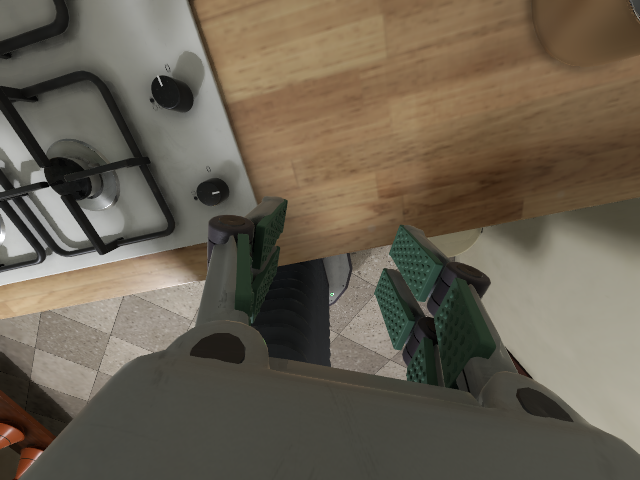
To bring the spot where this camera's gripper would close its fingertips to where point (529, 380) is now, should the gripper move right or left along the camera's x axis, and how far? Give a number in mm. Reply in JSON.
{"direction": "right", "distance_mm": 33}

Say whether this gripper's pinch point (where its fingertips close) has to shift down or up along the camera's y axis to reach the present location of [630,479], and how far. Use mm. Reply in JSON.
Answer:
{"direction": "down", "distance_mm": 20}

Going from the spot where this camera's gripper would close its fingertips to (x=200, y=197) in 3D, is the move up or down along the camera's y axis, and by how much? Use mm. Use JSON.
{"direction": "up", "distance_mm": 70}

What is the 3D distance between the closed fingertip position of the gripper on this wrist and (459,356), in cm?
7.6

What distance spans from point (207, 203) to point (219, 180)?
0.036 metres

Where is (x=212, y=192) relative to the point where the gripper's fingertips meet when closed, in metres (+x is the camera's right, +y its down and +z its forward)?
(-0.153, -0.076, 0.180)

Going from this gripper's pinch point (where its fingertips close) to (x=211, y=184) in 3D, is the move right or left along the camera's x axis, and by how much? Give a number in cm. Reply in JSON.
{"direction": "left", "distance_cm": 15.2}

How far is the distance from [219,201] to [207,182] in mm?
28

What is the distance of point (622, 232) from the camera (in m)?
0.528

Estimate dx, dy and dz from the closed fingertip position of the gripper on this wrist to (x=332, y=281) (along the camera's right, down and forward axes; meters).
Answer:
(0.055, 0.199, 1.044)

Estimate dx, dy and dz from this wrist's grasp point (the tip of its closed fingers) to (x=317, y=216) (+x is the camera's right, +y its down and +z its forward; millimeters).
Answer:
(-12, -48, 226)

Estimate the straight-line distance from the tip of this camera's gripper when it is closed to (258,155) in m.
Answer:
0.250

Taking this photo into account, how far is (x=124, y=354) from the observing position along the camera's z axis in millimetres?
1792

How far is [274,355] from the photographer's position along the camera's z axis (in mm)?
457

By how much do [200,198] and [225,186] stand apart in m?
0.037

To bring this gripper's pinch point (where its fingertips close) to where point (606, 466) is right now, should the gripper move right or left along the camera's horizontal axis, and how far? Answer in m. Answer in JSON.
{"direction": "right", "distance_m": 0.031}

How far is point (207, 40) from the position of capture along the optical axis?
270mm

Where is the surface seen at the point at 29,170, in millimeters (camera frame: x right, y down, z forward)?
(-417, -100, 330)

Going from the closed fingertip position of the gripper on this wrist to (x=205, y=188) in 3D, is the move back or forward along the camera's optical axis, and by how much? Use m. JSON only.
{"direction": "forward", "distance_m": 0.178}

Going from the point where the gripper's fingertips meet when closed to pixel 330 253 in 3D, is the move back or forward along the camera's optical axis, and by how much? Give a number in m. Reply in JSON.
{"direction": "forward", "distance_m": 0.251}
